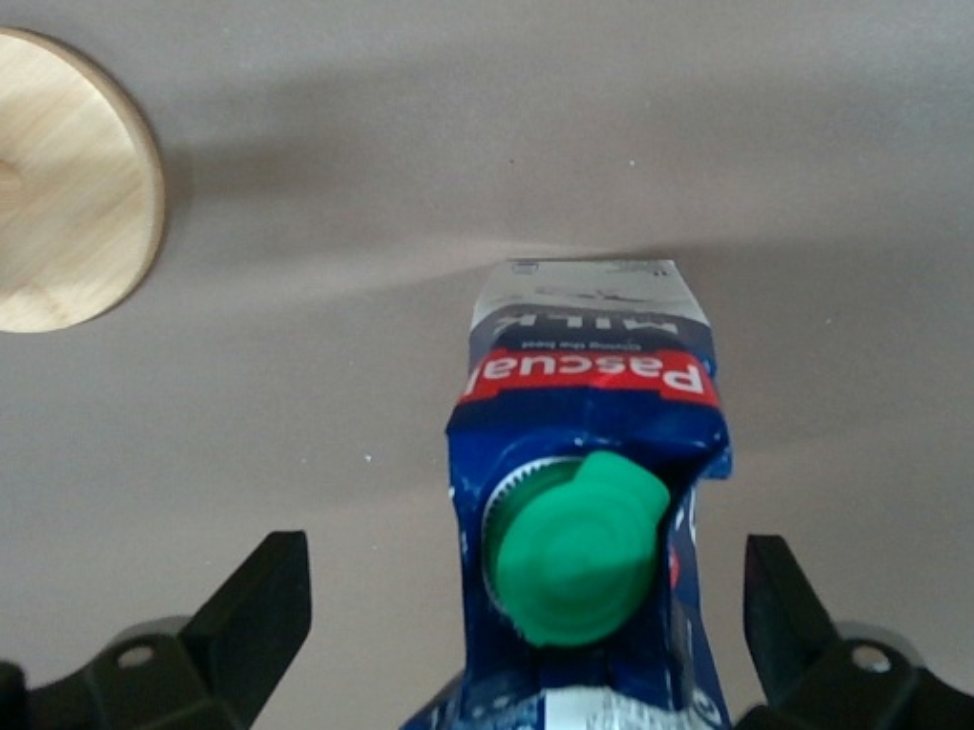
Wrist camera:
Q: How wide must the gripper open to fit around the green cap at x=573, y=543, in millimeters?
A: about 37 mm
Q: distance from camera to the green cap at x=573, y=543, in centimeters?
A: about 13.4 cm
